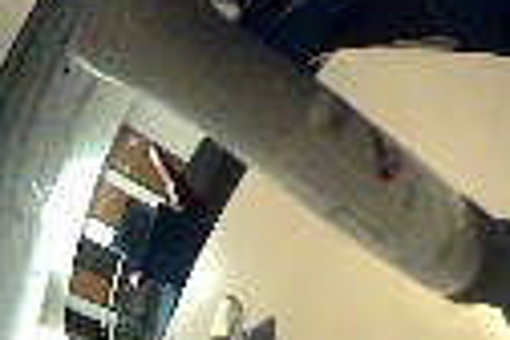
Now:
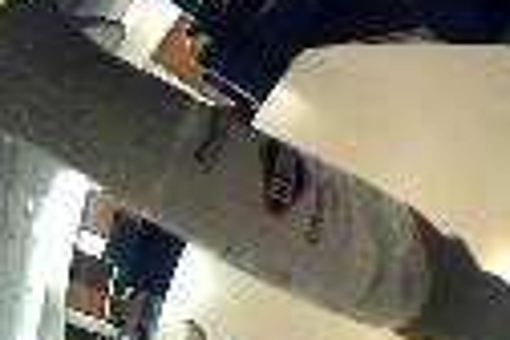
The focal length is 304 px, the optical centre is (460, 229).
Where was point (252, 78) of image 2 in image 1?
hidden
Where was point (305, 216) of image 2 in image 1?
[404, 185]
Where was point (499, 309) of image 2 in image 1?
out of view
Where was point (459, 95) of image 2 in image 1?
[502, 102]
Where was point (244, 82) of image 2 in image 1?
hidden
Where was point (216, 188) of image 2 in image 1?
[345, 154]
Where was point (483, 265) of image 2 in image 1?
out of view
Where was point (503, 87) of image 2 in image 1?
out of view
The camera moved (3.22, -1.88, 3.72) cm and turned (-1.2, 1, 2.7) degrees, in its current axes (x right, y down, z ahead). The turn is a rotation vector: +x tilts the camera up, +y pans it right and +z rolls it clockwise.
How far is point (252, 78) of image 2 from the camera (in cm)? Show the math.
Same point in image 1: hidden, so can't triangulate
Depth by eye ≈ 199.2 cm
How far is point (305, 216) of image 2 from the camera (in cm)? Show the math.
Same point in image 1: (404, 185)
Lens distortion: too large to triangulate
Depth by eye ≈ 12.4 cm
